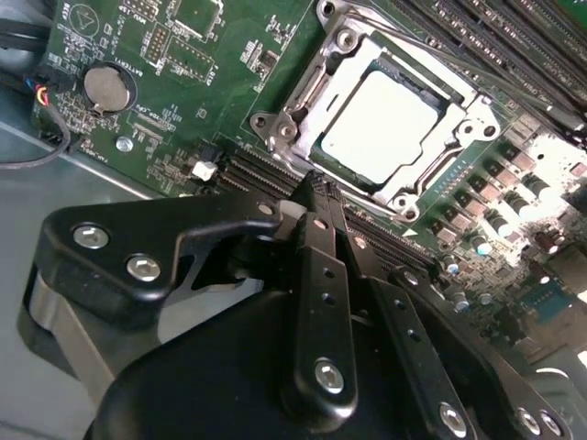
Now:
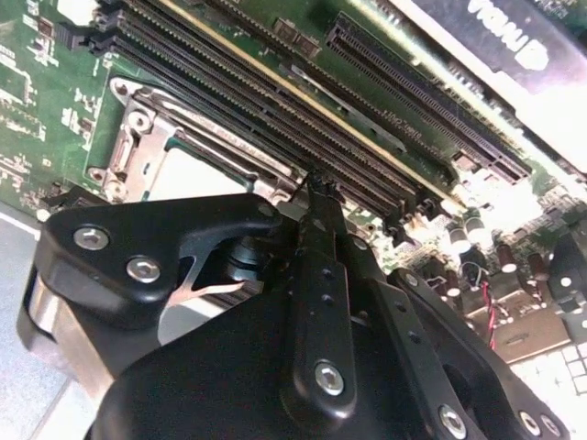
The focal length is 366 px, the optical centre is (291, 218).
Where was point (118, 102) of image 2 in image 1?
[318, 27]
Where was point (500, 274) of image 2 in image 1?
out of view
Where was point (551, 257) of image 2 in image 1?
out of view
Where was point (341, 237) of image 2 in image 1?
on the gripper
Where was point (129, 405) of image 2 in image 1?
on the gripper
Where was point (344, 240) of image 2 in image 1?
on the gripper
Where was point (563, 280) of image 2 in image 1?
out of view
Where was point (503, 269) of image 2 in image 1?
out of view
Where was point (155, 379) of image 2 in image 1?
on the gripper
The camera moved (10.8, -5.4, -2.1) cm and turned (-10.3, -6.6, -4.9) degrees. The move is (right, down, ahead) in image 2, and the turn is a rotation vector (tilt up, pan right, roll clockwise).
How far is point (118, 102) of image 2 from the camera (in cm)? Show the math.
In image 1: (318, 27)
Lens distortion: small
With the camera's turn undone = (318, 27) rotated by (10.3, 6.6, 4.9) degrees = (389, -66)
Shift in x = 389 - 118 = 271 px
Pixels from centre = 389 - 291 = 98 px
Depth = (focal length * move right - pixels from centre * move ahead) / shift = (366 * 10.8 - 98 * (-2.1)) / 271 = (3952.8 - (-205.8)) / 271 = 4158.6 / 271 = 15.3 cm
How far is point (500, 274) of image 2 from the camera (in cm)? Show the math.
In image 1: out of view, so can't triangulate
Depth: about 17.9 cm
